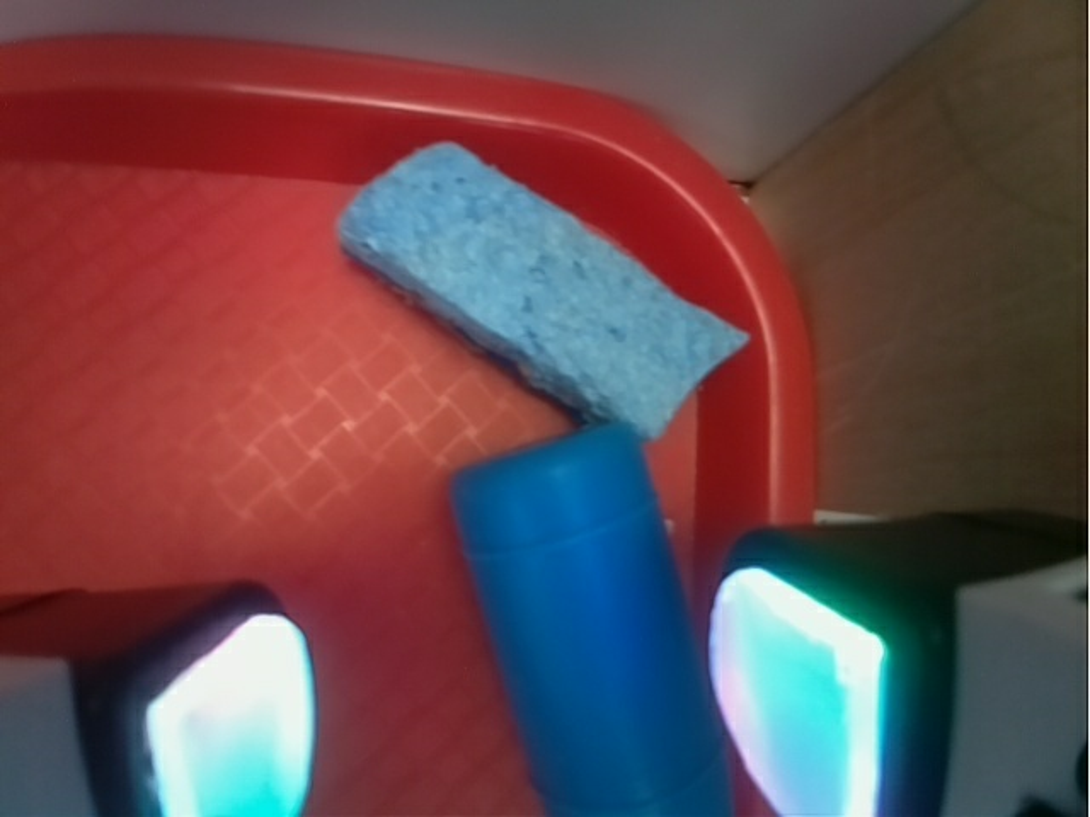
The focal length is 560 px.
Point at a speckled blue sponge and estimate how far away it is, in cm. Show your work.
Pixel: (489, 256)
Endpoints: (375, 180), (687, 393)
Size in the image = sqrt((687 - 375)^2 + (393 - 180)^2) = 378 px
True size ≈ 6.3 cm
Distance from the camera = focal length * true size / size in the image = 560 * 6.3 / 378 = 9.3 cm
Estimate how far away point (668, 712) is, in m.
0.082
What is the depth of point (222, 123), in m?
0.100
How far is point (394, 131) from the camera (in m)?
0.103
